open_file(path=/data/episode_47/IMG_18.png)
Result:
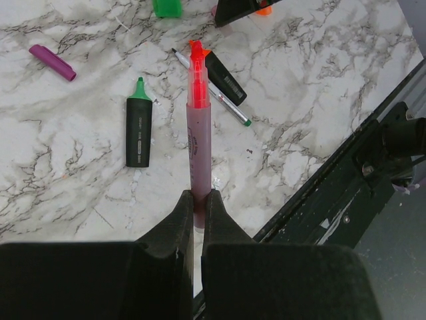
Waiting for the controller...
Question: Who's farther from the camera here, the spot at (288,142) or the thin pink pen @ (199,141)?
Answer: The spot at (288,142).

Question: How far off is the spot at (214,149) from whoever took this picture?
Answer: ~33.0 centimetres.

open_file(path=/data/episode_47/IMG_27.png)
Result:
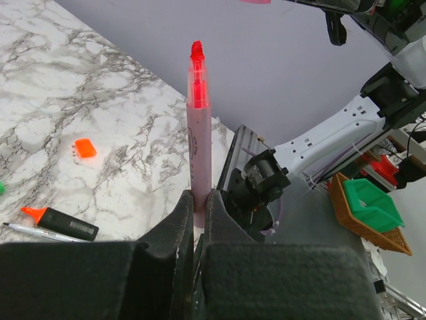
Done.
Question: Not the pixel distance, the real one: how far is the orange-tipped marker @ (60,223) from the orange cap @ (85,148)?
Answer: ~14.8 centimetres.

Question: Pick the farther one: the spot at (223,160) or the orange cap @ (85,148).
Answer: The spot at (223,160).

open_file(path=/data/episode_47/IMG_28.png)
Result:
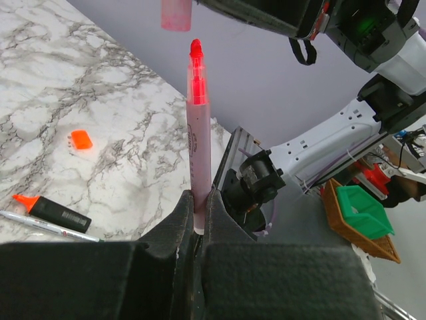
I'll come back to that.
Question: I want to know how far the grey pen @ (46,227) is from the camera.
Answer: ~33.5 centimetres.

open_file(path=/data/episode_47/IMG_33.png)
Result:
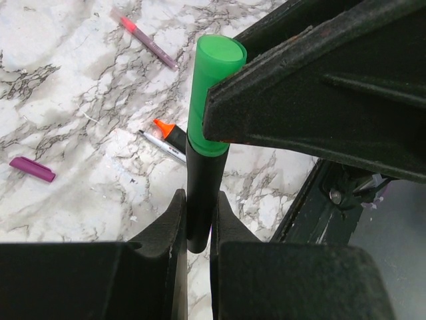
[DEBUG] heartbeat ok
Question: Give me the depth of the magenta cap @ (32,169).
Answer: ~27.5 centimetres.

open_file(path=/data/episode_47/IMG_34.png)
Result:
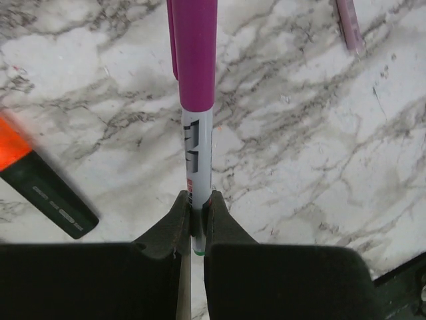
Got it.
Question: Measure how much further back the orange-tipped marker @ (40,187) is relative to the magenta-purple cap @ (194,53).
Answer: ~11.4 centimetres.

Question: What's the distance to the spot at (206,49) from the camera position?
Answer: ~6.8 centimetres.

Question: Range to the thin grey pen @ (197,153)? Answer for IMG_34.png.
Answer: ~9.3 centimetres.

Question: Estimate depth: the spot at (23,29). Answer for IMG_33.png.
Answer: ~31.6 centimetres.

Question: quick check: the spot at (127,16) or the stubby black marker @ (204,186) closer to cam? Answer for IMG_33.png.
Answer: The stubby black marker @ (204,186).

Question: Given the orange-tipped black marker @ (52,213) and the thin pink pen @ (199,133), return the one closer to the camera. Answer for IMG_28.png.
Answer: The thin pink pen.

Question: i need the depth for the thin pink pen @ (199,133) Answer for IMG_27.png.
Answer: ~12.2 centimetres.

